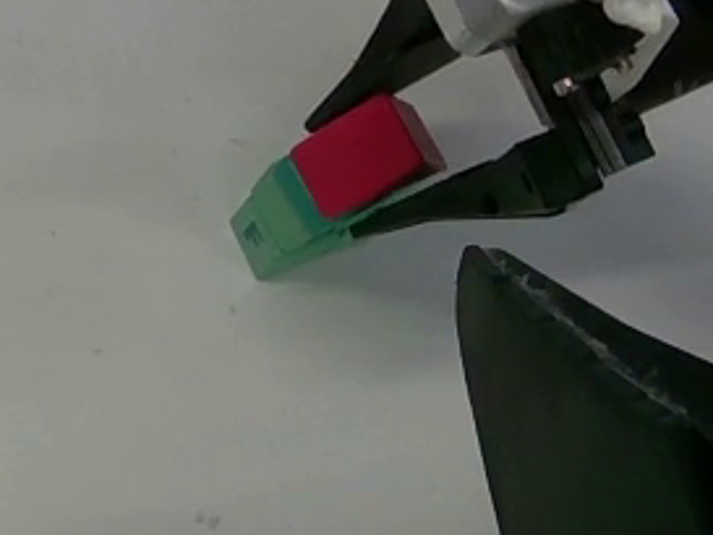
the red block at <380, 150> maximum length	0.046 m
